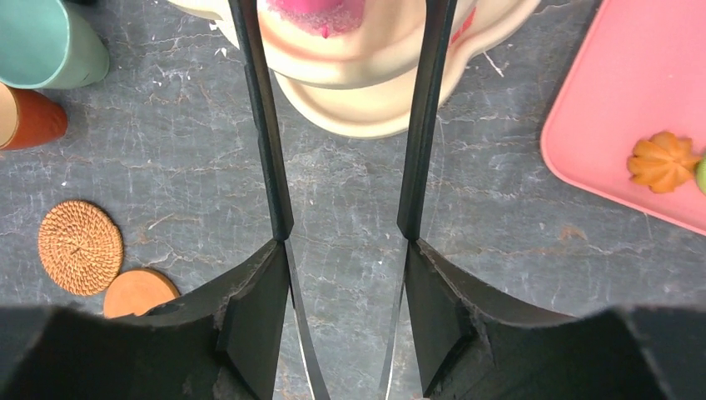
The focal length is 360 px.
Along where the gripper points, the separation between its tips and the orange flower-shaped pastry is 10.0 centimeters.
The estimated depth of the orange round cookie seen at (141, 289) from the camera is 35.3 centimeters.
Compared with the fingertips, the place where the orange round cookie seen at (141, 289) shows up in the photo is lower.
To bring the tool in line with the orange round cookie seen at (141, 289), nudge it left.
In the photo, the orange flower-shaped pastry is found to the right of the gripper.
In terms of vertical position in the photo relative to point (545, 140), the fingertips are further down.
